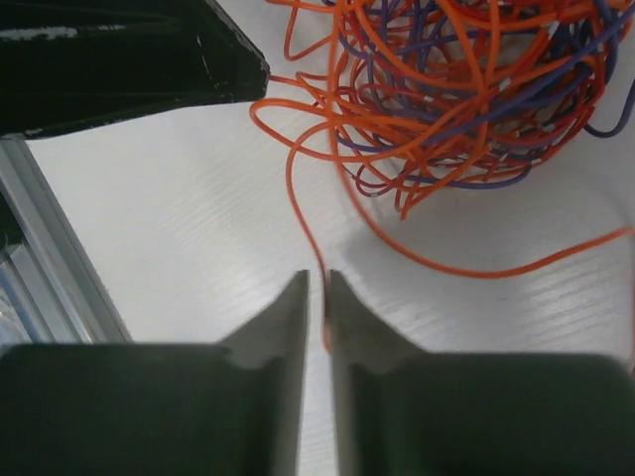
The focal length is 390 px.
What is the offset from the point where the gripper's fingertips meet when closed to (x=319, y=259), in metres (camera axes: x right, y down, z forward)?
(0.001, -0.007, 0.031)

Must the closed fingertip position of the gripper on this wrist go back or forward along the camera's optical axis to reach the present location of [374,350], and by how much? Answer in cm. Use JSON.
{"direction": "back", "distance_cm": 7.3}

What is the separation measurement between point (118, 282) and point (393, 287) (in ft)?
0.57

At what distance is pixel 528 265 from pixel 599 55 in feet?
0.23

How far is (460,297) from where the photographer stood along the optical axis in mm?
159

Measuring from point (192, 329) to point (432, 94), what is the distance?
177 mm

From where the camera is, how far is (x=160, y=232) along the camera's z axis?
21.7cm

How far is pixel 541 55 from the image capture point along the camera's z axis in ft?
0.39

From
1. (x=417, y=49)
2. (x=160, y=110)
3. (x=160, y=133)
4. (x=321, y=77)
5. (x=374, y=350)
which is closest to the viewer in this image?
(x=374, y=350)

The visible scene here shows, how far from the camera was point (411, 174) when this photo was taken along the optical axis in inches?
5.65

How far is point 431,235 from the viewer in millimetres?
158

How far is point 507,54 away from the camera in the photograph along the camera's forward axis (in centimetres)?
13.3

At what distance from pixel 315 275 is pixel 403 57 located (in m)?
0.10

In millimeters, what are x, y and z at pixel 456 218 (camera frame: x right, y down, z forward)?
(53, -7, 153)

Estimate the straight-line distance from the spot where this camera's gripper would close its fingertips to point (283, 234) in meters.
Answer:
0.04

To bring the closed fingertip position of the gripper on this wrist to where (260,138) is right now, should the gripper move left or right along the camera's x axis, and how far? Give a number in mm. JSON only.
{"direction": "left", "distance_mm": 27}

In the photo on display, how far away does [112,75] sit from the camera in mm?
100

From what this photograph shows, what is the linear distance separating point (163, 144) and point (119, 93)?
10.2 centimetres

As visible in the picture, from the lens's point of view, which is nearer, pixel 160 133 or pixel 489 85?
pixel 489 85

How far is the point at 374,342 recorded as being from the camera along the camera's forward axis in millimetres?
82

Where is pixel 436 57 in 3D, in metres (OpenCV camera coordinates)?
(0.041, -0.065, 0.141)

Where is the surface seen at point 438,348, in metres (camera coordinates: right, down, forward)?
(0.051, 0.049, 0.167)

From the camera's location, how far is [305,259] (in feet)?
0.60

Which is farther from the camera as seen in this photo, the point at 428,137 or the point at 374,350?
the point at 428,137

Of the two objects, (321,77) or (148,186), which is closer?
(321,77)

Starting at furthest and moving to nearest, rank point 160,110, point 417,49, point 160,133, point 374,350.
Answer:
point 160,133, point 417,49, point 160,110, point 374,350
